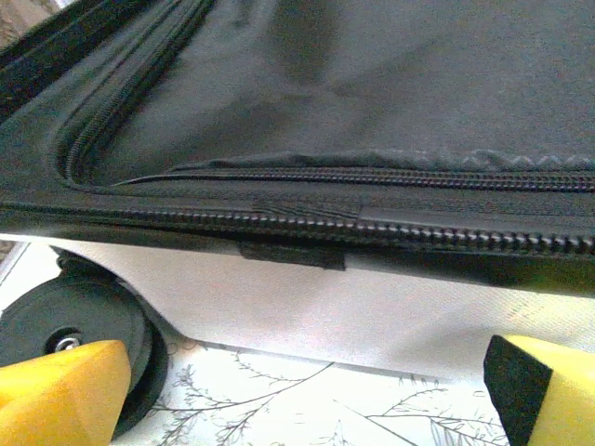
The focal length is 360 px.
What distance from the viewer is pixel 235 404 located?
151 mm

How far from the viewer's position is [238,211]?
0.091m

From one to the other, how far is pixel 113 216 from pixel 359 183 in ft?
0.229

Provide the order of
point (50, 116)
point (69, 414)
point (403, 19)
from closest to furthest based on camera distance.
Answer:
point (69, 414) → point (50, 116) → point (403, 19)

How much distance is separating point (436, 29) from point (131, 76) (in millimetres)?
174

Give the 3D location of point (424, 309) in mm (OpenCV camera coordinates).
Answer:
(35, 25, 103)

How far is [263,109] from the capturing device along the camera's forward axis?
0.596 ft

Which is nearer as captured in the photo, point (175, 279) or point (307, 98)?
point (175, 279)

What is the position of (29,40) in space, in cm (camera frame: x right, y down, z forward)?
(-12.7, -8.6, 16.8)

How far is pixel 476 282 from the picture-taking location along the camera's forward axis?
0.088 meters

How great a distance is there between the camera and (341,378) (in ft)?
0.496

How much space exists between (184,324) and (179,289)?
0.031 m

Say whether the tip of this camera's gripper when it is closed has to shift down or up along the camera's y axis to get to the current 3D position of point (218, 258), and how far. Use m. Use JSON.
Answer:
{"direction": "up", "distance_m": 0.024}

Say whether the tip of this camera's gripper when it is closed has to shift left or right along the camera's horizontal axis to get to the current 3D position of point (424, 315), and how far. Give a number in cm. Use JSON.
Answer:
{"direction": "right", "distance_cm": 3.4}

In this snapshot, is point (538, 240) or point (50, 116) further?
point (50, 116)

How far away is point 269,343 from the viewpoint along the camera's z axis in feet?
0.476

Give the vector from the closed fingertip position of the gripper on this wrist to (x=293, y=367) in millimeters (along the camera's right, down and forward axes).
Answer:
(-5, 28, 63)

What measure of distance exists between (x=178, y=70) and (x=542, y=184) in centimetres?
19.8

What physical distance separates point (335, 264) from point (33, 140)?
13.7 centimetres

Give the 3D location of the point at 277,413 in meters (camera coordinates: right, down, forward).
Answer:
(-0.009, 0.077, 0.146)

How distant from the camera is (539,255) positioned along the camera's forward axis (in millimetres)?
77

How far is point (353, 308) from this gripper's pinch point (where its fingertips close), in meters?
0.023

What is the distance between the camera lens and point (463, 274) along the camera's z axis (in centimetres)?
8.7

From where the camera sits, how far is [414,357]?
129 millimetres

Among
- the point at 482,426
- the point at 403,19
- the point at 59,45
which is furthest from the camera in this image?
the point at 403,19

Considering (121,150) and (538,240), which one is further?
(121,150)

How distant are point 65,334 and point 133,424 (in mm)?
46
